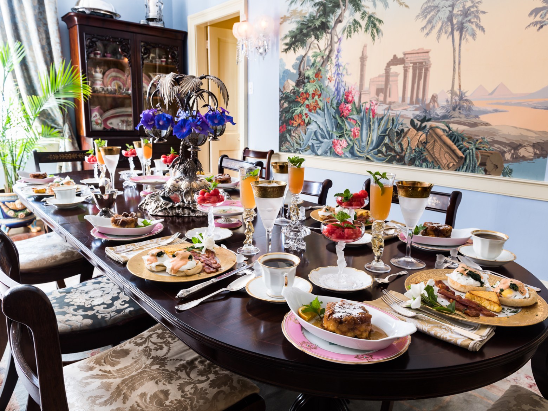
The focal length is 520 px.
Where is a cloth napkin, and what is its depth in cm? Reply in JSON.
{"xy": [440, 327], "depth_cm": 98.7}
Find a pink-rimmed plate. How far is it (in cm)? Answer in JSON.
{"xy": [335, 350], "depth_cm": 91.4}
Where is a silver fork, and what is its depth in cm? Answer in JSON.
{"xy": [412, 314], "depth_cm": 102.3}
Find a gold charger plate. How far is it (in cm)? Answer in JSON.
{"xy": [167, 278], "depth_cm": 117.2}
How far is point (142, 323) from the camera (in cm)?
152.7
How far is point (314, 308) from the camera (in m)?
0.979
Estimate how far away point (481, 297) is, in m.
1.066
